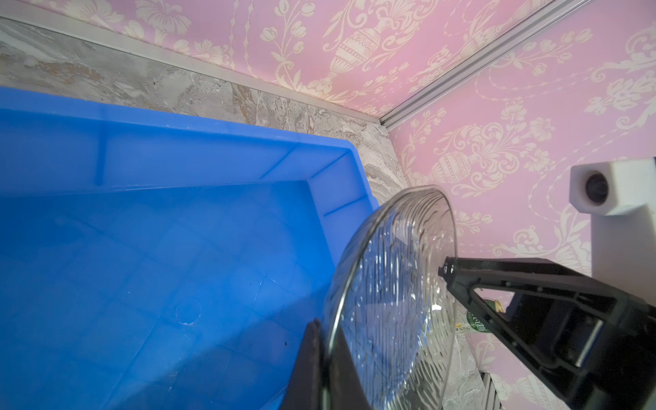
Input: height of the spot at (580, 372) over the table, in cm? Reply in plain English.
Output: Measured up from the table, the spot at (580, 372) is at 22.0 cm.
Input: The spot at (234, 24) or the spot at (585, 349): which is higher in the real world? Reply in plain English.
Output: Of the spot at (234, 24) and the spot at (585, 349), the spot at (585, 349) is higher.
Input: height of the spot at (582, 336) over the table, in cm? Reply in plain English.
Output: Relative to the table, the height of the spot at (582, 336) is 22.8 cm.
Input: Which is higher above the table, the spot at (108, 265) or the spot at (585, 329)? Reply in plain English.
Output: The one that's higher is the spot at (585, 329).
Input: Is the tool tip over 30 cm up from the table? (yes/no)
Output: no
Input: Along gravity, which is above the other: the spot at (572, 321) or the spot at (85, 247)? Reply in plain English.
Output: The one that's higher is the spot at (572, 321).
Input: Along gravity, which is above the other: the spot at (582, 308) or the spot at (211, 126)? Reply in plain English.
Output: Of the spot at (582, 308) and the spot at (211, 126), the spot at (582, 308) is higher.
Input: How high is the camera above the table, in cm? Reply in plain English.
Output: The lens's height over the table is 24.1 cm.
